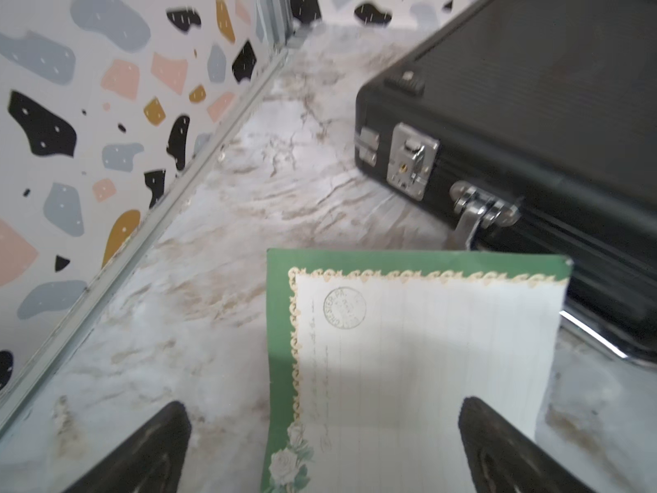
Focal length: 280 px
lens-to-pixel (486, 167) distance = 130 mm.
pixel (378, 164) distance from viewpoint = 187 mm.
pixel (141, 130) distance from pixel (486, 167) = 307 mm.
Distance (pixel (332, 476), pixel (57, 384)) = 168 mm.
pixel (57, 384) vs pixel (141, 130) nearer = Pixel (57, 384).
